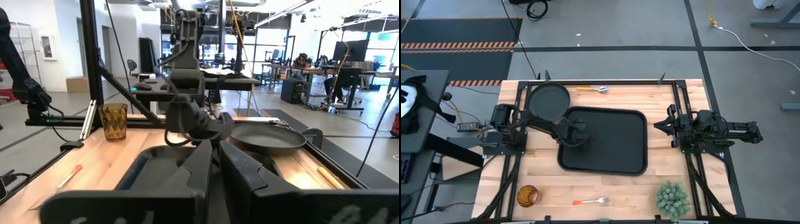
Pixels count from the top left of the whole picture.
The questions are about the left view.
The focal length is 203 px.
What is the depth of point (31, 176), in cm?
46.6
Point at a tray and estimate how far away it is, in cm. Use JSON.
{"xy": [149, 165], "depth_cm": 53.0}
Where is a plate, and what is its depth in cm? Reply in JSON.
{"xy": [265, 138], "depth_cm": 72.5}
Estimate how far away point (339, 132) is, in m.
3.035
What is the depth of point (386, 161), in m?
2.246
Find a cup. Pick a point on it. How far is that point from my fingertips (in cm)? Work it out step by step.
Where the fingertips would meet: pixel (217, 147), depth: about 10.9 cm
Cup: pixel (114, 121), depth: about 64.8 cm
Forward = object depth - fingertip depth = 64.8 - 10.9 = 53.9 cm
Right of the fingertips: about -27.5 cm
Down from the fingertips: about 0.8 cm
Total distance = sqrt(forward^2 + right^2 + down^2) = sqrt(53.9^2 + (-27.5)^2 + 0.8^2) = 60.5 cm
